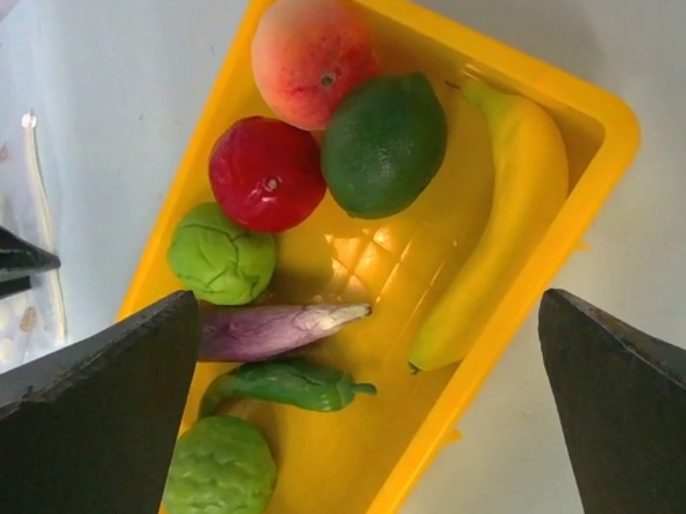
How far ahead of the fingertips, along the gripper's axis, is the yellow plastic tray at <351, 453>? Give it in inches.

Roughly 1.7 in.

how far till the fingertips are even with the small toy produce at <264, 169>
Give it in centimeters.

16.1 cm along the approach axis.

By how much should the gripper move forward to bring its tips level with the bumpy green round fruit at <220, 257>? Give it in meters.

Close to 0.138 m.

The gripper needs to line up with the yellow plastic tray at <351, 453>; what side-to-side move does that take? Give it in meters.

0.012 m to the left to line up with the yellow plastic tray at <351, 453>.

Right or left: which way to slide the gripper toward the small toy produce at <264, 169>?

I'm going with left.

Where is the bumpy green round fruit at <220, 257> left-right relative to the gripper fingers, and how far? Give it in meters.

For the bumpy green round fruit at <220, 257>: 0.094 m to the left.

